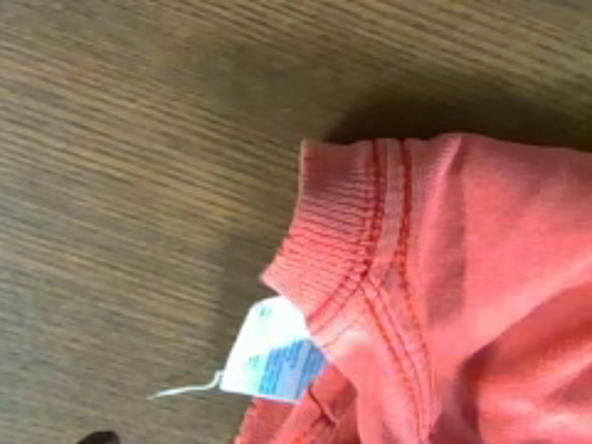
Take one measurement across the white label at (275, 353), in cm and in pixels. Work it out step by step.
Physical span ≈ 2.2 cm
Opposite edges: (237, 337), (318, 372)
Span in pixels = √((318 - 237)² + (372 - 337)²) = 88 px
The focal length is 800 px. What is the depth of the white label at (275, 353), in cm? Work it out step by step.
Distance from the camera = focal length × physical span / span in pixels = 800 × 2.2 / 88 = 20.0 cm
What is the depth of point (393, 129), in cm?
18.9
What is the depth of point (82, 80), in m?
0.18
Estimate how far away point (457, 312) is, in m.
0.18
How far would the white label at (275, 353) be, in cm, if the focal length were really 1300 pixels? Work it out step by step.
Distance from the camera = focal length × physical span / span in pixels = 1300 × 2.2 / 88 = 32.5 cm
